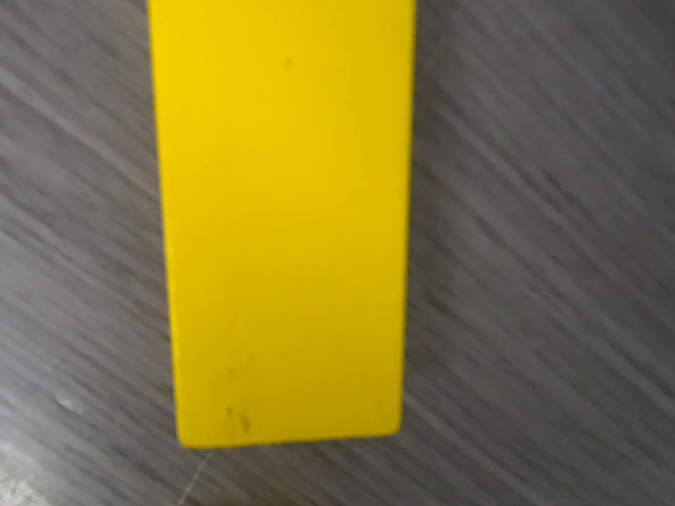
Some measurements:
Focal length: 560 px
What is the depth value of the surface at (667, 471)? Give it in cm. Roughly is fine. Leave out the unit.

10

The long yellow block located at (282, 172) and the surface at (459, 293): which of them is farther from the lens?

surface at (459, 293)

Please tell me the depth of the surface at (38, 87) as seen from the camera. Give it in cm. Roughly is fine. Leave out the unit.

7

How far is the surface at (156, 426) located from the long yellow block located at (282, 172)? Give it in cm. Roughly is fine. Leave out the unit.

4

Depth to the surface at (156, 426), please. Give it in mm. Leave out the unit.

81

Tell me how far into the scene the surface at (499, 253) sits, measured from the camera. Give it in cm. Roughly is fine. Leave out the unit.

9

